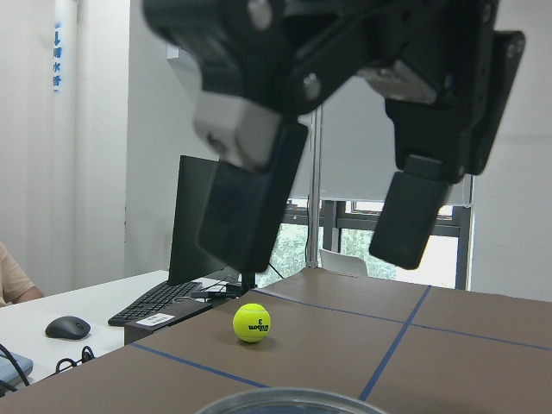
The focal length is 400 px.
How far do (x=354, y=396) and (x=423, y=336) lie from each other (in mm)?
296

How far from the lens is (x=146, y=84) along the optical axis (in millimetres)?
2317

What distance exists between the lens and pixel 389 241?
203 mm

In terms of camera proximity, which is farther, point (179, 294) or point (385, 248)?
point (179, 294)

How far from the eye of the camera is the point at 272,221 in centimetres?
11.7

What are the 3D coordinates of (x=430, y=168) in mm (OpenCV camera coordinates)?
(73, -19, 188)

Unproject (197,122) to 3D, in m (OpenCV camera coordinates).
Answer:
(-0.021, -0.023, 0.106)

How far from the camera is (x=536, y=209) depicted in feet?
6.926

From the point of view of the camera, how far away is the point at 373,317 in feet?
2.918

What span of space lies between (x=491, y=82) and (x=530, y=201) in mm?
2306

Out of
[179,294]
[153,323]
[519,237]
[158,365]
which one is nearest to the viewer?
[158,365]

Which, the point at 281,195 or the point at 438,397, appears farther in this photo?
the point at 438,397

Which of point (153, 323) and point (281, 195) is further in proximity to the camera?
point (153, 323)

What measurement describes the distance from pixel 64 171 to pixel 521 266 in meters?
2.594

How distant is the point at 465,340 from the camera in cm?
77.7

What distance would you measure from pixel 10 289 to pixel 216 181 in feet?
5.397

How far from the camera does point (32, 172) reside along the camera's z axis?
2.394 metres

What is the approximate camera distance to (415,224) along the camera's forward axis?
197mm

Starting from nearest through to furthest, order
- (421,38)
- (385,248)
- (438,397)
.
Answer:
(421,38)
(385,248)
(438,397)

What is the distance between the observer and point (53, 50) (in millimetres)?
2271

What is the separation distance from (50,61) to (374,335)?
239.1cm

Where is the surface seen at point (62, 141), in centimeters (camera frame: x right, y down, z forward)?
(-121.5, -38.6, 227.7)

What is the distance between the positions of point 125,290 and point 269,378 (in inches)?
36.75
